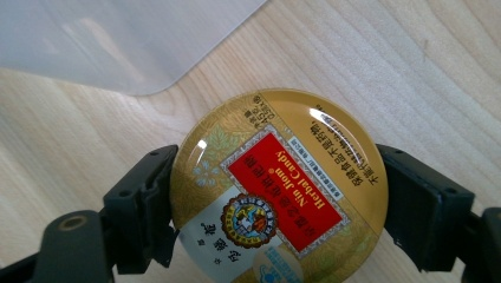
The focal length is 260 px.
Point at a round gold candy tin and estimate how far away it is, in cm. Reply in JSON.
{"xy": [279, 190], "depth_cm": 7.1}
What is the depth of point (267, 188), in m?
0.070
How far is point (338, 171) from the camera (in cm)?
7.0
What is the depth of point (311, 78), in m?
0.113
